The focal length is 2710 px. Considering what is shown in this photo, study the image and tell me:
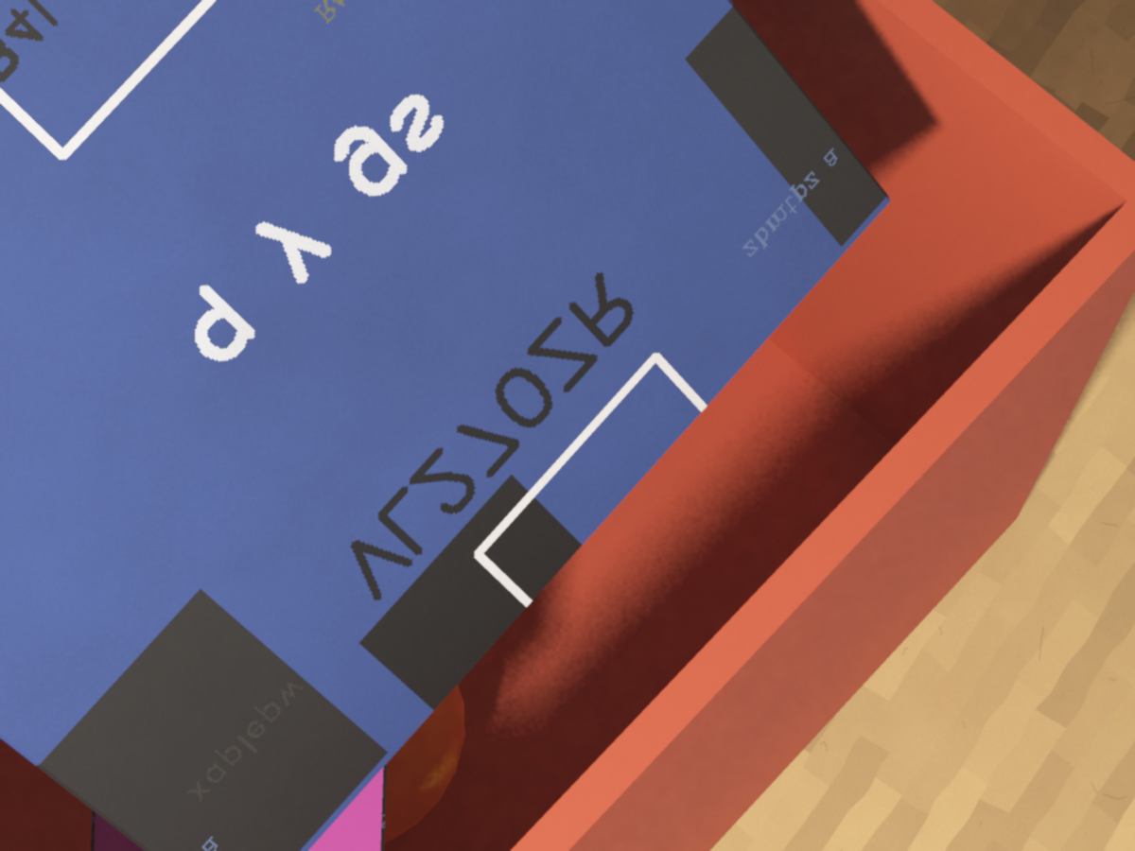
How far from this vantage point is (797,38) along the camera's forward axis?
64.5 cm

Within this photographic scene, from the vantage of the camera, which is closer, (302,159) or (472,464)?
(302,159)

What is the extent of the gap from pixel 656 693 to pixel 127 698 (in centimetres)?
26.6

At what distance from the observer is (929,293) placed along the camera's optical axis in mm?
698

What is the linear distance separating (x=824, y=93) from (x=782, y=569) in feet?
0.492

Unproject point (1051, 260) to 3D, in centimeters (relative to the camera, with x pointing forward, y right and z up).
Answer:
(63.3, 11.3, 3.9)

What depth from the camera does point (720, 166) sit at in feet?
1.826

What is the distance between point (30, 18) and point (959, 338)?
30.2 centimetres

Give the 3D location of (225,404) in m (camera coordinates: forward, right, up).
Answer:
(0.521, -0.066, 0.004)

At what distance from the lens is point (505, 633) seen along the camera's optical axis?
776mm

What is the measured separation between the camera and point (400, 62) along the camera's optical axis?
1.696ft

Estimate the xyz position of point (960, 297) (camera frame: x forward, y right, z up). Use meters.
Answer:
(0.686, 0.099, 0.032)

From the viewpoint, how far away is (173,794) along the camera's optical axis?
0.541 meters

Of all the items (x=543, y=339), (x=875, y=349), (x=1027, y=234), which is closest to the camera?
(x=543, y=339)

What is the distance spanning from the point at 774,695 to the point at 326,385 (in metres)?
0.152

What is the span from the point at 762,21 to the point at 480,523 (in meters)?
0.165

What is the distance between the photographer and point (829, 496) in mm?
791

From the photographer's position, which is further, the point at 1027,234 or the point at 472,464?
the point at 1027,234

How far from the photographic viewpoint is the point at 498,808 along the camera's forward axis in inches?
29.86

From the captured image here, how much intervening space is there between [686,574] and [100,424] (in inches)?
11.86

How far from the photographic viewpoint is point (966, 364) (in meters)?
0.714

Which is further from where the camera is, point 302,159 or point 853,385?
point 853,385

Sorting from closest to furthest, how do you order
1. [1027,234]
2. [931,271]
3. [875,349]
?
[1027,234], [931,271], [875,349]
